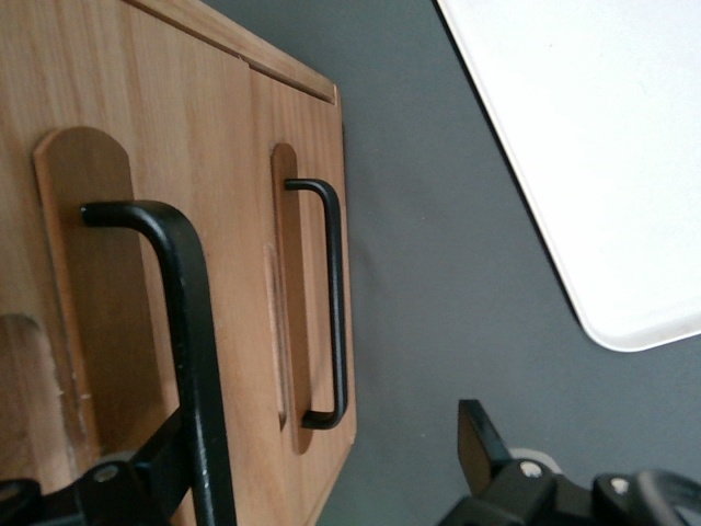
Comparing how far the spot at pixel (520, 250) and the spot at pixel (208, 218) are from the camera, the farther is the spot at pixel (520, 250).
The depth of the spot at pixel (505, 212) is 35cm.
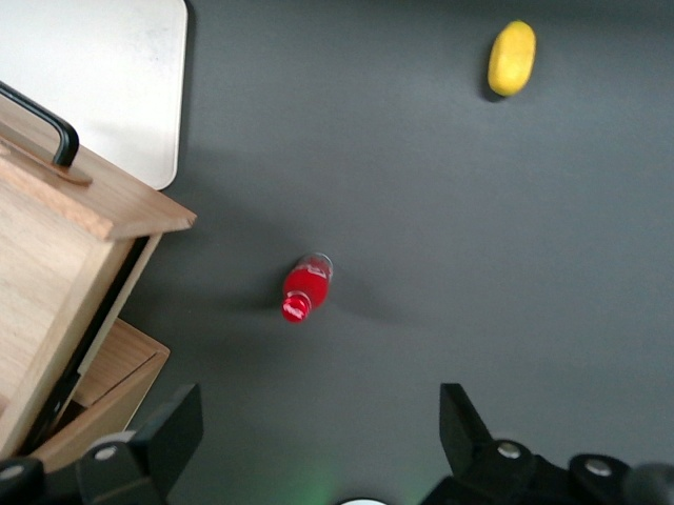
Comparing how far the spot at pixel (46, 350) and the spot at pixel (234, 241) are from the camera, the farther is the spot at pixel (234, 241).
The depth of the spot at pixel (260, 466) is 66cm.
